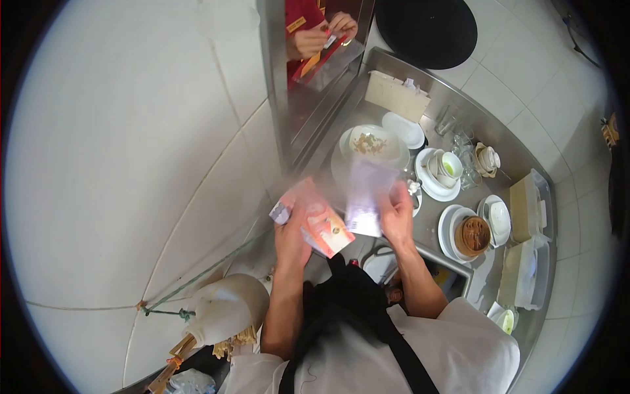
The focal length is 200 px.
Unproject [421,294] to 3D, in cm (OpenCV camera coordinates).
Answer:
(20.5, 20.1, 31.9)

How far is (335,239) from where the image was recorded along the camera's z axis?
15.19 inches

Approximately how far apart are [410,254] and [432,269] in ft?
2.60

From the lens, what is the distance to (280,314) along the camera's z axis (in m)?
0.33

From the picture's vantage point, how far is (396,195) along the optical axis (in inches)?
14.05

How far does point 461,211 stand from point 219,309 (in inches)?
31.66

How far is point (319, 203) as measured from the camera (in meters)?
0.35

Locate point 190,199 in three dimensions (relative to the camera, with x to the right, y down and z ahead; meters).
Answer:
(-0.164, 0.011, 0.227)

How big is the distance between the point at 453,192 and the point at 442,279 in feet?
1.75

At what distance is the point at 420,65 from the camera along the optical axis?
2.173 ft

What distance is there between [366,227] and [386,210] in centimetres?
5.6

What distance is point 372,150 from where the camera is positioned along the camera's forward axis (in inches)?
23.25

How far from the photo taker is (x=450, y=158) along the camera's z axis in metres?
0.66

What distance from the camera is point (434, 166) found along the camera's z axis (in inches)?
25.78

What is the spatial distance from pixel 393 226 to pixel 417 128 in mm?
580

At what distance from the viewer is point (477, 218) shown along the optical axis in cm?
58.3

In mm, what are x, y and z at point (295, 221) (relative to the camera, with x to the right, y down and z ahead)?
(-36, 51, 339)
